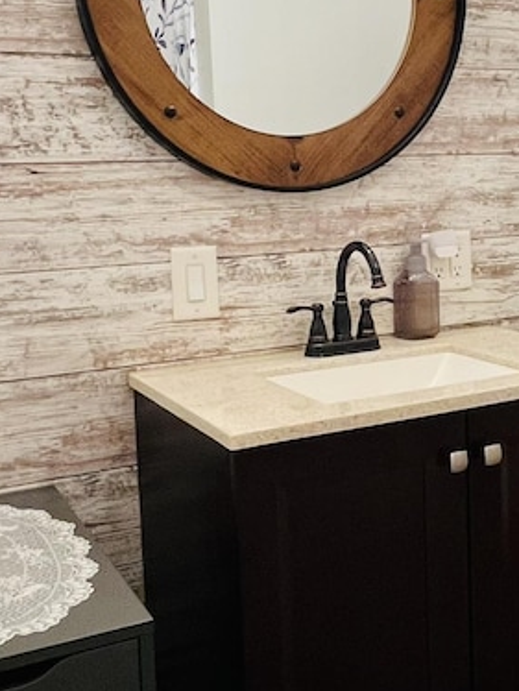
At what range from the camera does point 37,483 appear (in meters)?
1.89

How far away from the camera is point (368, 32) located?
2024 millimetres

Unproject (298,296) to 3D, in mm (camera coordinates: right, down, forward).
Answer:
(79, -99, 2046)

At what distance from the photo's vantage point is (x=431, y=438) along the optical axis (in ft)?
5.20

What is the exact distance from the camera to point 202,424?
1526 millimetres

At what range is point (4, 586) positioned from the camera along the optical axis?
56.2 inches

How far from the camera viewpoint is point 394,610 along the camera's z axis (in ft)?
5.26

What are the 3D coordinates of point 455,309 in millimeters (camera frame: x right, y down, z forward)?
(426, -78, 2200)

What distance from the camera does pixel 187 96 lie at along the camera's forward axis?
74.0 inches

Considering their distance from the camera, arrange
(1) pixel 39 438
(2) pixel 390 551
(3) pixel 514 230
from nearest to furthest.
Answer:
(2) pixel 390 551 < (1) pixel 39 438 < (3) pixel 514 230

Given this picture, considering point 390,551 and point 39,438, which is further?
point 39,438

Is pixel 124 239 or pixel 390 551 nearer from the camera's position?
pixel 390 551

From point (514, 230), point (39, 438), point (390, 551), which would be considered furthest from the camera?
point (514, 230)

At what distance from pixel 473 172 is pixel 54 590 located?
4.16 feet

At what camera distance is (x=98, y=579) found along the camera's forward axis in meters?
1.44

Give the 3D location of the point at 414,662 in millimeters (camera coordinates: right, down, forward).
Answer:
(245, 493, 1628)

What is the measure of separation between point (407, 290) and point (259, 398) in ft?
1.82

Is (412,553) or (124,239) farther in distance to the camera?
(124,239)

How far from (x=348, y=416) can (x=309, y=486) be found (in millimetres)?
115

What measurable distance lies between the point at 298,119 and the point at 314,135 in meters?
0.05

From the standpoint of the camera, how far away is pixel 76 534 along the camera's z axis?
1.61 metres

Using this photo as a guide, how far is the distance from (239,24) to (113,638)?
3.76 feet

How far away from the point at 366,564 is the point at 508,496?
278mm
